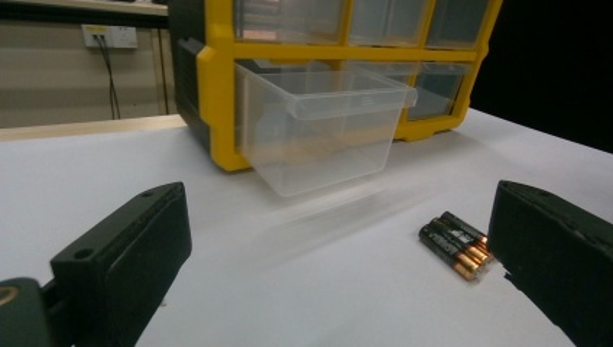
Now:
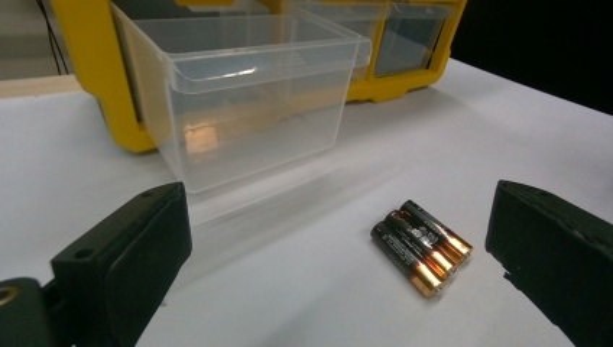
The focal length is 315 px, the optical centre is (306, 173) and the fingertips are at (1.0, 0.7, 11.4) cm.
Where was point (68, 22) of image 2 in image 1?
[208, 73]
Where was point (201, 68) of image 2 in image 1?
[312, 104]
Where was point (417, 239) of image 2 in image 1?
[456, 238]
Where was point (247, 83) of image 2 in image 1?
[337, 115]
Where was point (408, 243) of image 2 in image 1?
[450, 240]
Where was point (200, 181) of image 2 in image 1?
[290, 188]
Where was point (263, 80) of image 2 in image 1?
[346, 114]
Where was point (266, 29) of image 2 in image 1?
[328, 82]
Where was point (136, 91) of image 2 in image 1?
[240, 124]
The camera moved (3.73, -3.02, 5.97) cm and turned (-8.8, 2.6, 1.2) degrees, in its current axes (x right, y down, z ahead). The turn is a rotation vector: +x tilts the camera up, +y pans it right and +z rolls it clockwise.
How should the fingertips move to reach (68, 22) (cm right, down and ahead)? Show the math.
Same point in image 1: (208, 73)
Lens distortion: small
With the camera's turn undone = (208, 73) rotated by (8.8, -2.6, -1.2) degrees = (182, 17)
Shift in x = 182 − 68 = 114 px
Pixels from centre = 182 − 306 = -124 px
Depth = (focal length × move right − pixels from centre × move ahead) ÷ shift = (315 × 3.73 − (-124) × 5.97) ÷ 114 = (1174.95 − (-740.28)) ÷ 114 = 1915.23 ÷ 114 = 16.8 cm
Right of the camera ≈ -12.8 cm
Down from the camera ≈ -8.2 cm
Offset = (right, down, depth) − fingertips = (-12.8, -8.2, 16.8) − (1.0, 0.7, 11.4) = (-13.8, -8.9, 5.4) cm
Between the fingers? no
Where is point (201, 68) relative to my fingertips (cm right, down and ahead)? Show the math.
Same point in image 1: (312, 104)
Lens distortion: small
With the camera's turn undone = (312, 104) rotated by (8.8, -2.6, -1.2) degrees = (296, 51)
Shift in x = 296 − 201 = 95 px
Pixels from centre = 296 − 306 = -10 px
Depth = (focal length × move right − pixels from centre × move ahead) ÷ shift = (315 × 3.73 − (-10) × 5.97) ÷ 95 = (1174.95 − (-59.7)) ÷ 95 = 1234.65 ÷ 95 = 13.0 cm
Right of the camera = (x − centre x) × depth ÷ focal length = (201 − 306) × 13.0 ÷ 315 = -4.3 cm
Down from the camera = (y − centre y) × depth ÷ focal length = (68 − 173) × 13.0 ÷ 315 = -4.3 cm
Offset = (right, down, depth) − fingertips = (-4.3, -4.3, 13.0) − (1.0, 0.7, 11.4) = (-5.3, -5.0, 1.6) cm
Between the fingers? no
